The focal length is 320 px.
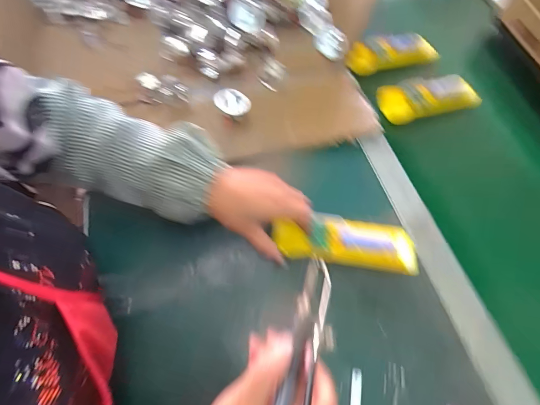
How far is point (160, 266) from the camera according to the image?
406 mm

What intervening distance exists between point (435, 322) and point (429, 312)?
0.039 feet

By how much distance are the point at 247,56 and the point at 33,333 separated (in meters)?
0.469

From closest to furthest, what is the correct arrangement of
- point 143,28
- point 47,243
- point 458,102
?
point 47,243 < point 458,102 < point 143,28

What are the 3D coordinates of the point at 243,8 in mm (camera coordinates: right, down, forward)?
(-44, -325, 542)

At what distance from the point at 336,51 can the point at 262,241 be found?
1.273 feet

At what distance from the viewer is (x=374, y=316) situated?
14.95 inches

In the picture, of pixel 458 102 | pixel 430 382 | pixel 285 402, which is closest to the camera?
pixel 285 402

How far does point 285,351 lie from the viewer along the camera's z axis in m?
0.239

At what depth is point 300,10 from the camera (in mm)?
584

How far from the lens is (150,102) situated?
509 millimetres

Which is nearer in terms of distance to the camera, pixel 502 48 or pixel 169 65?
pixel 169 65

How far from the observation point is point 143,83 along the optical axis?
1.625 ft

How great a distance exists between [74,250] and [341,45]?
1.652ft

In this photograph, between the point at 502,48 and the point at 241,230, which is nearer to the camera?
the point at 241,230

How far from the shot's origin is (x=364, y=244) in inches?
15.05

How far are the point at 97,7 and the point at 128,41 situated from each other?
79 mm

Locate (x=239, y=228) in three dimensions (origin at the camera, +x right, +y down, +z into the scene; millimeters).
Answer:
(-33, 28, 351)

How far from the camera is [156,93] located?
499 millimetres

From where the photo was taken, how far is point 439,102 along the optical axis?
0.514 metres

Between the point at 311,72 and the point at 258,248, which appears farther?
the point at 311,72

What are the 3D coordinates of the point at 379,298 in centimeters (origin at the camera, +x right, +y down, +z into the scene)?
(13.1, 11.4, 38.6)

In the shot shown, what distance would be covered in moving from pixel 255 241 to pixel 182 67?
13.57 inches
